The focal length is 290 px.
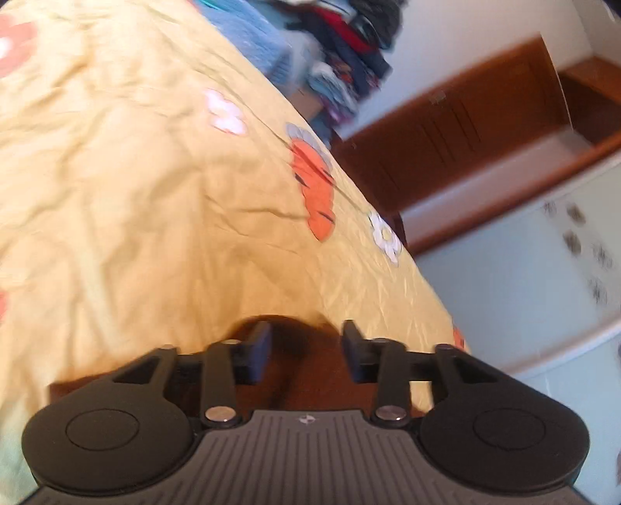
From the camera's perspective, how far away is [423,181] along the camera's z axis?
239.5cm

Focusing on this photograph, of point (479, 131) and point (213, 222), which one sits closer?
point (213, 222)

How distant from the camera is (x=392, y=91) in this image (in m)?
1.854

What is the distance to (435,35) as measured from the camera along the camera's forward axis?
1.448 metres

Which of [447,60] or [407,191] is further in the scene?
[407,191]

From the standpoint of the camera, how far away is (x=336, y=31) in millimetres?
1217

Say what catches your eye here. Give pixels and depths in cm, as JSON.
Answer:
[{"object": "yellow flowered bedsheet", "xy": [136, 175], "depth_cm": 16.0}, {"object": "brown cloth", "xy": [307, 373], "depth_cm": 21.0}]

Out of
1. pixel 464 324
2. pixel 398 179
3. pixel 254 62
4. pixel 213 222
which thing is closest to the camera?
pixel 213 222

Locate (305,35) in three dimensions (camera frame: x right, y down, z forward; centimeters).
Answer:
(-0.1, -120.8, 123.7)

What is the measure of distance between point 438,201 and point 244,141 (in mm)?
2541

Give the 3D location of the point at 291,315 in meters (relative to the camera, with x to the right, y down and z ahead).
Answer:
(-0.012, 0.047, 0.233)

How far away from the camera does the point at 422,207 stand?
99.91 inches

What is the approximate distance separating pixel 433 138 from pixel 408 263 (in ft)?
6.592

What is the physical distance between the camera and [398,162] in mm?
2285

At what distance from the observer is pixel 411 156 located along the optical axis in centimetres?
222.5

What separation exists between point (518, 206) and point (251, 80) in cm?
139.1

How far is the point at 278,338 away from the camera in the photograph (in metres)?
0.204

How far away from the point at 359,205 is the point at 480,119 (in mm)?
2175
